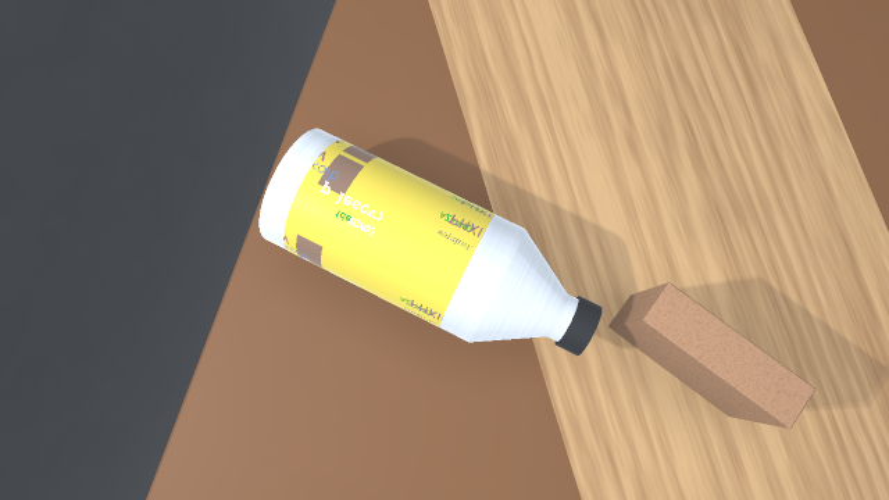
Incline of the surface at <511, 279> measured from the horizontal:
31°
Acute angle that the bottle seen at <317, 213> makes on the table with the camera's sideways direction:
27°
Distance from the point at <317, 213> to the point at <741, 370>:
22 cm
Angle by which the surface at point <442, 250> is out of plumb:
87°
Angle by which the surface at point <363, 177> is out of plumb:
64°
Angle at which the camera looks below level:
80°
